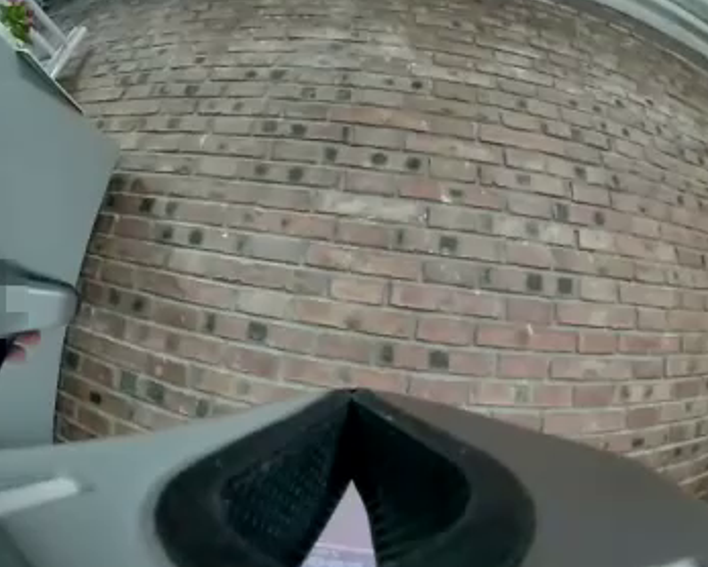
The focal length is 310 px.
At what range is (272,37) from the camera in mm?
718

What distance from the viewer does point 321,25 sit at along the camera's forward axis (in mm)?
722

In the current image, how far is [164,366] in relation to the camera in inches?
23.77

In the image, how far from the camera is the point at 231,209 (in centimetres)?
64.7

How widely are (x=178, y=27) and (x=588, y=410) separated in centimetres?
159.4

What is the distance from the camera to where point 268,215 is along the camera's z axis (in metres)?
0.643

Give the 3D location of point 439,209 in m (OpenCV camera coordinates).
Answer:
(0.185, -0.157, 0.639)

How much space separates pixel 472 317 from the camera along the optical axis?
2.001 ft

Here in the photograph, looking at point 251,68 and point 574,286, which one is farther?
point 251,68

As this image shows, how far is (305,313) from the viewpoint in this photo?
0.615m

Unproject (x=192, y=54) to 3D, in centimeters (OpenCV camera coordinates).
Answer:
(-49.5, -68.2, 71.8)

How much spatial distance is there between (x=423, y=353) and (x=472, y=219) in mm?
301

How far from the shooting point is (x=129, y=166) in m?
0.669

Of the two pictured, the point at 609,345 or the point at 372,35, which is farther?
the point at 372,35

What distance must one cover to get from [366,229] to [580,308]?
1.667 ft

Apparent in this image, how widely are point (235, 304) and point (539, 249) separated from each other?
0.662m

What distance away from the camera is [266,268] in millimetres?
628

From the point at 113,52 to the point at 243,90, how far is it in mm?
642

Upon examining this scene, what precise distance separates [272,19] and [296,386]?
1027 millimetres

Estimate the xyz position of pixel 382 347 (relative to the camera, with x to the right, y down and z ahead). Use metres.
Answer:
(0.055, 0.126, 0.605)

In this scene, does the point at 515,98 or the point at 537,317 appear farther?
the point at 515,98
